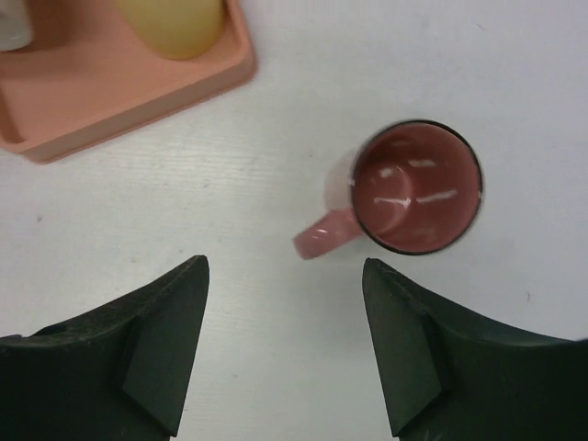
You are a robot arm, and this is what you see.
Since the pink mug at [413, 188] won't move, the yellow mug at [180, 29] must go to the right in the image to meet it.
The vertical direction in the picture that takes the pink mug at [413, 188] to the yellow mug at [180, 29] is up.
